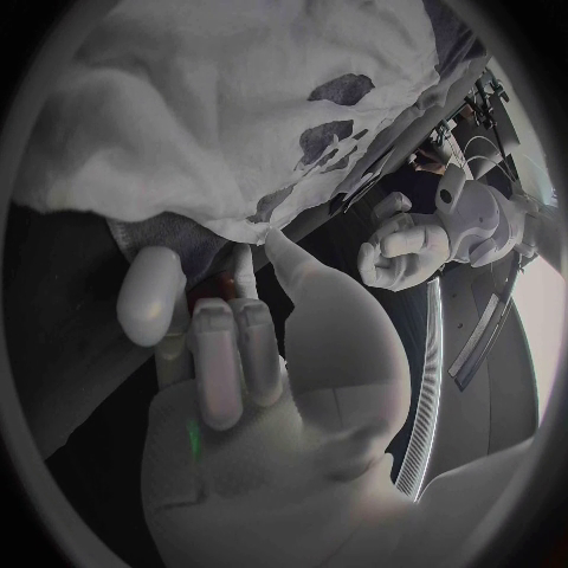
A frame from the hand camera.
From this vantage point, how far off is the surface at (224, 247)? Report lengths in meters. 0.129 metres
Depth to the surface at (334, 202), please. Report lengths in meters. 0.304 metres
How far does the surface at (182, 136) lie from the point of view of this shot? Report lengths in meters. 0.028 metres
Report the depth value at the surface at (329, 117). Report lengths in meters. 0.069 metres
The surface at (411, 296) and the surface at (252, 170): which is further from the camera? the surface at (411, 296)
